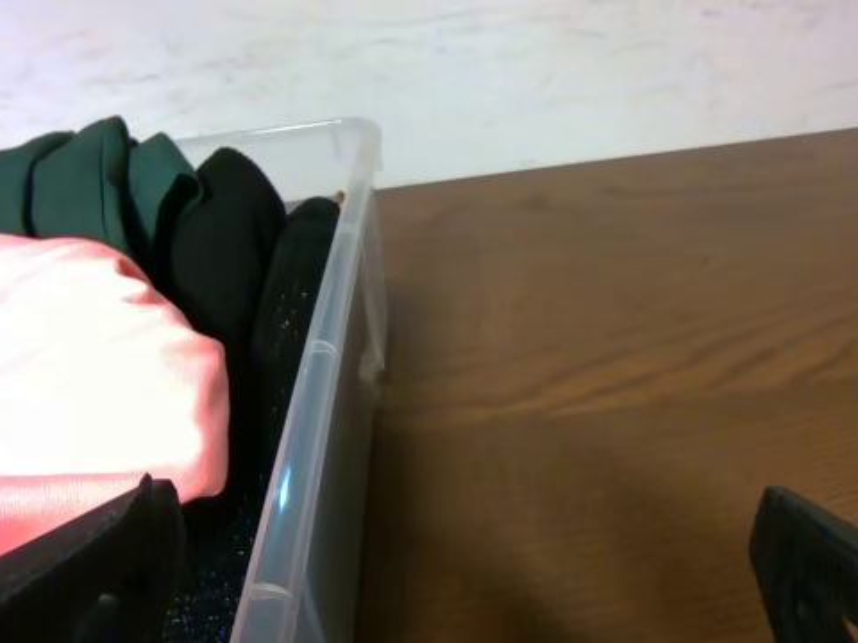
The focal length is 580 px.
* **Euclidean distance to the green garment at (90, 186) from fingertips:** 251 mm
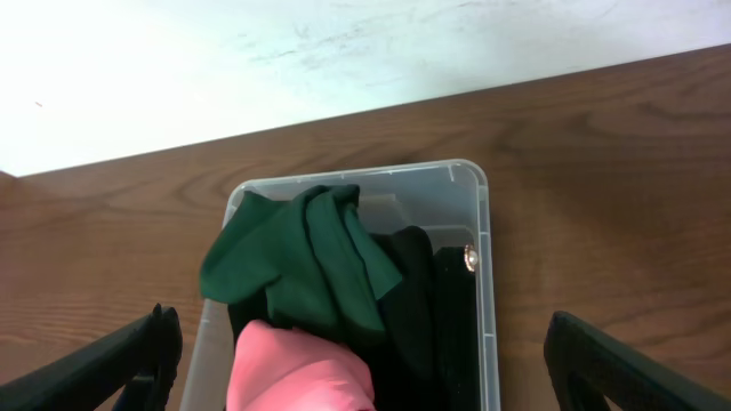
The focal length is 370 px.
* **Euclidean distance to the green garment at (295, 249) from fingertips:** 235 mm
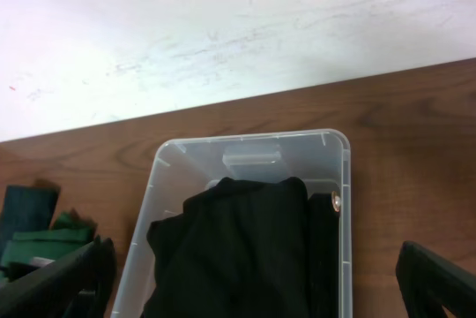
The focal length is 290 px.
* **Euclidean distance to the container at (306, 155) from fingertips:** 315 mm
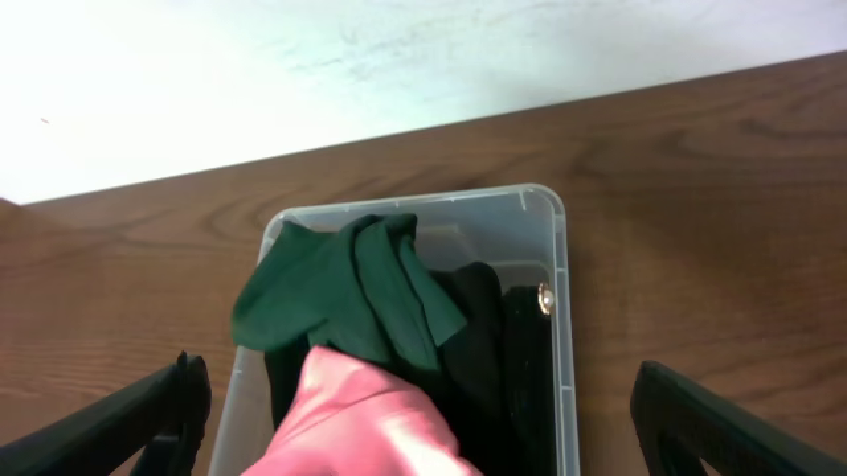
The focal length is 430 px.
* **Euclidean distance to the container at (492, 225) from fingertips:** 322 mm
